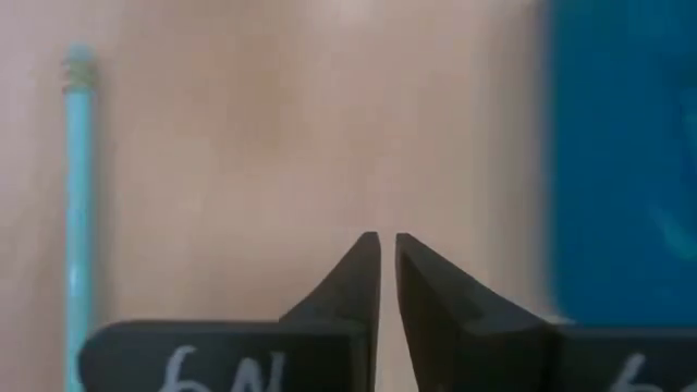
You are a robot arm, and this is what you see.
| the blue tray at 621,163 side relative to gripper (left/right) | right |
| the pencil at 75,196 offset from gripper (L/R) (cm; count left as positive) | 9.5 |
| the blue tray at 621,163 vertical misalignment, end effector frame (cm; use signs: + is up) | 0.8 |
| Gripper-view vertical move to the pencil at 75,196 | up |
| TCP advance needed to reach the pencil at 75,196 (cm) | 0.6 |
